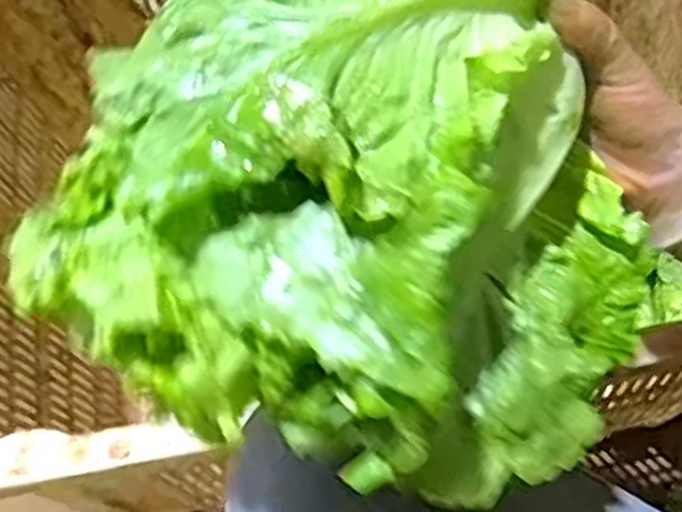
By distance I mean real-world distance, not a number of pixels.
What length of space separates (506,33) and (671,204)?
4.82 inches

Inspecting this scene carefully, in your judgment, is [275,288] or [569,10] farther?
[569,10]

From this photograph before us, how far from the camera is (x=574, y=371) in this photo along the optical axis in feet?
1.065

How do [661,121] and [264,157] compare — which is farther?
[661,121]

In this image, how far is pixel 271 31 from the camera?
11.54 inches

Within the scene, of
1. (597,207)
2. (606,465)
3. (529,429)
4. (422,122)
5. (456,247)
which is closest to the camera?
(456,247)

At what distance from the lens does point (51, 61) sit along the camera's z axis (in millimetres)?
820

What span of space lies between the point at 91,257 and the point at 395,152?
0.106 m

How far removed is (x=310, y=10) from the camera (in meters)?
0.296

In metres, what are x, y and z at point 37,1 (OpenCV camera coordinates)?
(-0.258, -0.219, 0.777)

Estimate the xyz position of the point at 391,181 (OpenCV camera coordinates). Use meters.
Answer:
(0.017, -0.024, 0.274)

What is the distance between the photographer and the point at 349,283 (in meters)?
0.268

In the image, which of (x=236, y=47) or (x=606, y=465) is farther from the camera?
(x=606, y=465)

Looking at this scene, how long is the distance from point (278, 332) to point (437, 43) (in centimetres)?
11.8

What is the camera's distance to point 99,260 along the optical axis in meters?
0.290

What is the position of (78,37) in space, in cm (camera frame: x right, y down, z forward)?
(-23.3, -19.7, 80.8)

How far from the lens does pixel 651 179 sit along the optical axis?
37.0 centimetres

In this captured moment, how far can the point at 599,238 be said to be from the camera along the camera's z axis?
35.9 centimetres

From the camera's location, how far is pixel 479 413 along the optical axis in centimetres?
30.8

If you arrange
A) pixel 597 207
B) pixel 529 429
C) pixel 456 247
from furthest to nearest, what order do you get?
pixel 597 207, pixel 529 429, pixel 456 247

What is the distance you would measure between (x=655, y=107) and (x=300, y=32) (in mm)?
166

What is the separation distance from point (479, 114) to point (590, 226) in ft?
0.336

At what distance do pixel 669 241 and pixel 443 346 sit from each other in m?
0.179
